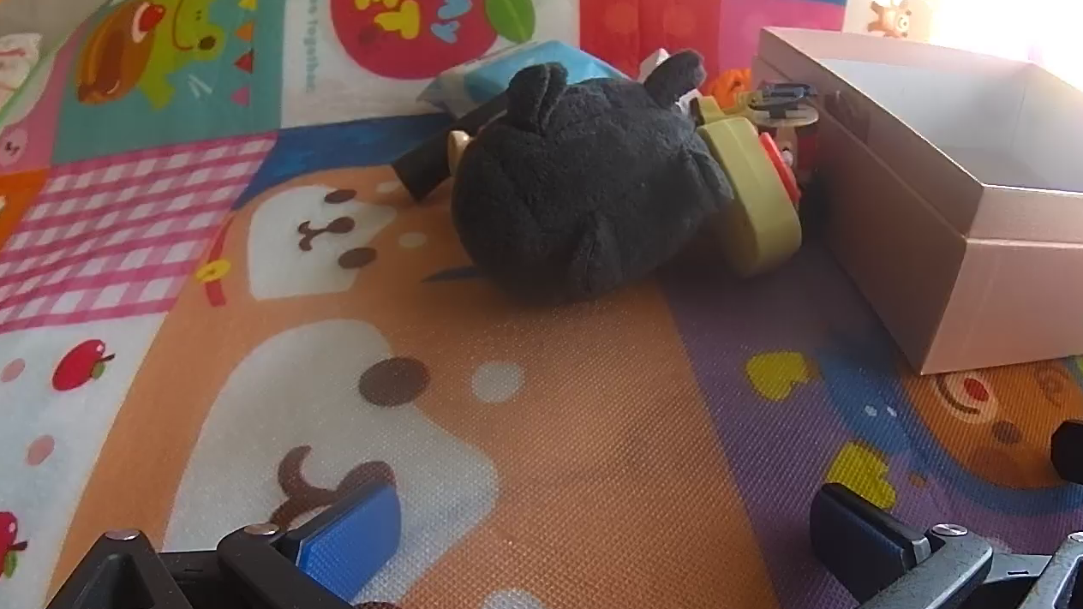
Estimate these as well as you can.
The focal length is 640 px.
In the picture, would the black plush toy at [575, 193] be moved right or left to get to the yellow-green plastic toy at [760, 200]?
Right.
Based on the photo, is the black plush toy at [575, 193] too wide to grip with fingers that open to 7 inches?
No.
